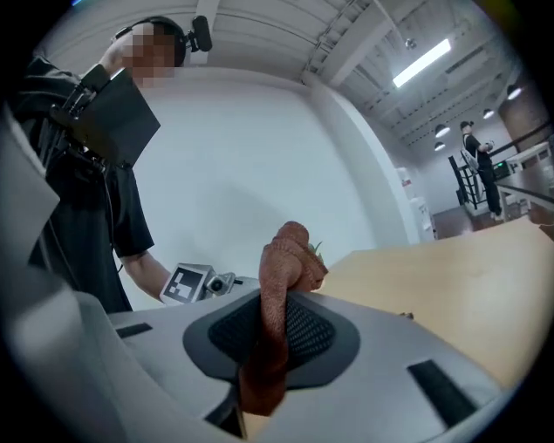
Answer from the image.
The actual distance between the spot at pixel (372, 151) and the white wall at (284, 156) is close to 85.6 cm.
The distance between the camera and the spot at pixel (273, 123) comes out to 90.8 cm.
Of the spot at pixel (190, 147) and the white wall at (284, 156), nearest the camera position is the spot at pixel (190, 147).
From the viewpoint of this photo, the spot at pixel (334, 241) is 83.8 cm away.
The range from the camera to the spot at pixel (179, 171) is 55.2 cm.
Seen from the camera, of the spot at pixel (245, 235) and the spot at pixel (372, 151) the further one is the spot at pixel (372, 151).
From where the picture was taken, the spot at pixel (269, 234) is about 66.9 cm away.
